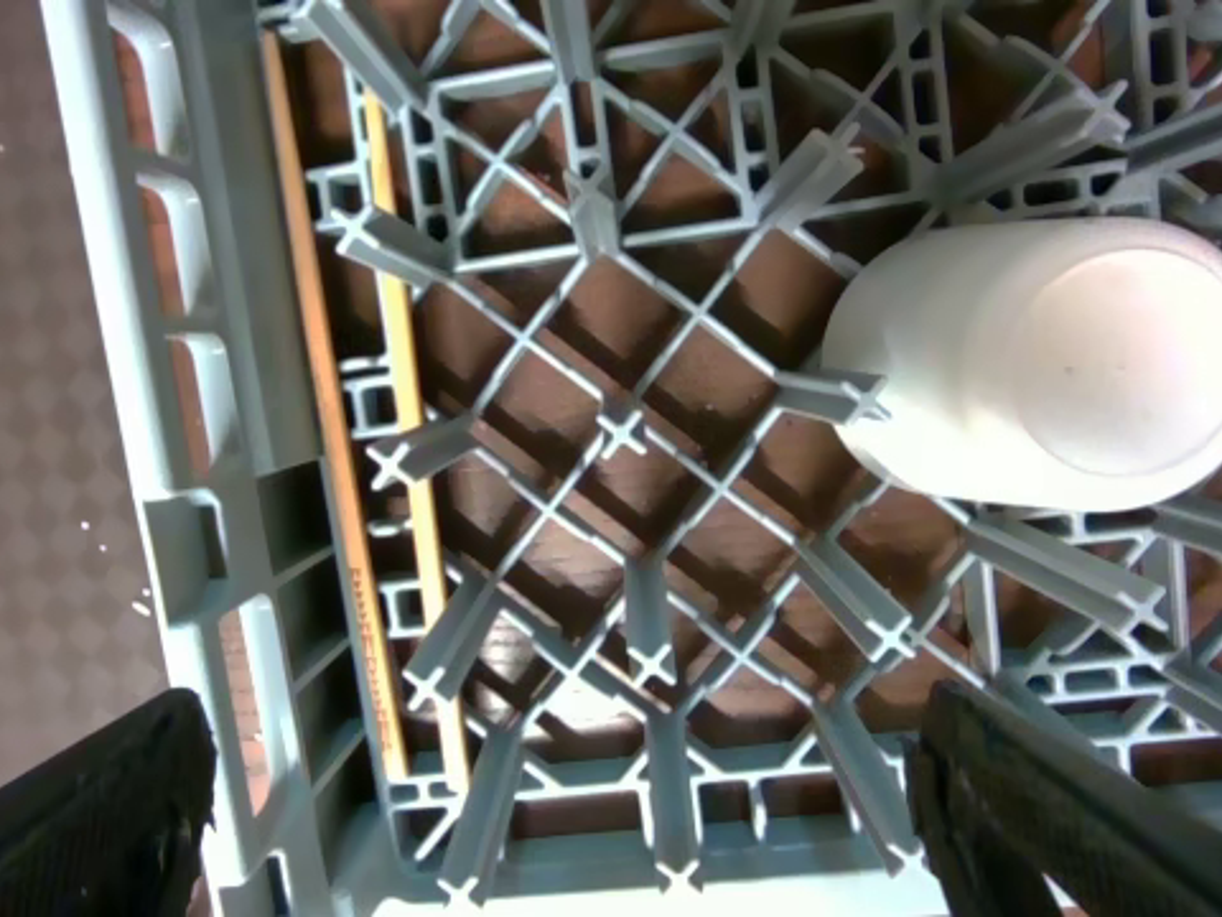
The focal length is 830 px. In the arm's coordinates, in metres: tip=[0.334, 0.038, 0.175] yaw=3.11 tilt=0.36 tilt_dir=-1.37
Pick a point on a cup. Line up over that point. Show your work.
Cup: pixel (1052, 360)
Going straight down, the gripper lands at: (595, 523)
Offset right in the picture ≈ 0.091 m
Offset up in the picture ≈ 0.049 m
Picture right, in the arm's axes = (cos(yaw), sin(yaw)) = (cos(3.11), sin(3.11)) = (-1.000, 0.032)
Picture up, in the arm's axes = (-sin(yaw), cos(yaw)) = (-0.032, -1.000)
Move = offset right × picture right + offset up × picture up = 0.091 × (-1.000, 0.032) + 0.049 × (-0.032, -1.000) = (-0.093, -0.046) m
Target = tip + move = (0.334, 0.038) + (-0.093, -0.046) = (0.241, -0.008) m
Distance to move = √((-0.093)² + (-0.046)²) = 0.104 m
Lined up before moving (within 0.02 m)? 0.104 ≥ 0.02, so no
